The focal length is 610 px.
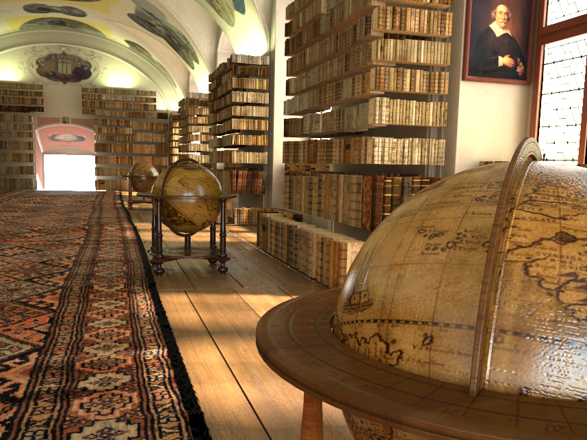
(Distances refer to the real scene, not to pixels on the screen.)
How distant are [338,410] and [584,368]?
8.26 feet

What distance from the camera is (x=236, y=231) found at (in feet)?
41.6

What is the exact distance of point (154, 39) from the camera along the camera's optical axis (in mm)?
27097

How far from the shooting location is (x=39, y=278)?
6932 mm

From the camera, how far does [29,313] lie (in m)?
5.33

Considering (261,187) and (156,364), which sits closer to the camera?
(156,364)

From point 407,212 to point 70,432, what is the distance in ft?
7.77

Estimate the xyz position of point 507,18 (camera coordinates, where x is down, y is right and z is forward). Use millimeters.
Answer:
(-2194, 2332, 6674)

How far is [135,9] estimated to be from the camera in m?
22.4

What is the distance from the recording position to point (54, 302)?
5783 mm

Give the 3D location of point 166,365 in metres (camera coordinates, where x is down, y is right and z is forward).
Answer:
(0.97, -0.85, 4.01)

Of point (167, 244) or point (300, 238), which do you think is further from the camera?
point (167, 244)

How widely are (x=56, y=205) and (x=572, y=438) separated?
63.4ft

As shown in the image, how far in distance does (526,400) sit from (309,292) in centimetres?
565

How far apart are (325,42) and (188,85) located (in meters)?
22.3

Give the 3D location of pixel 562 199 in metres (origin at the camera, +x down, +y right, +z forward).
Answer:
(-0.04, 0.52, 1.17)

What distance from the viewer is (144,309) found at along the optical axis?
18.3ft

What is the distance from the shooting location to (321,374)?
43.4 inches

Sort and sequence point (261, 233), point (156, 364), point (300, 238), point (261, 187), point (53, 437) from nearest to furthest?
point (53, 437), point (156, 364), point (300, 238), point (261, 233), point (261, 187)

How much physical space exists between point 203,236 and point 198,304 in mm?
5693

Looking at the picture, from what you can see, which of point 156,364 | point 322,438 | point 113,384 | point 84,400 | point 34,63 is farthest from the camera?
point 34,63

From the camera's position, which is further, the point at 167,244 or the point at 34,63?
the point at 34,63

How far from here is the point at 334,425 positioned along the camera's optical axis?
317 centimetres
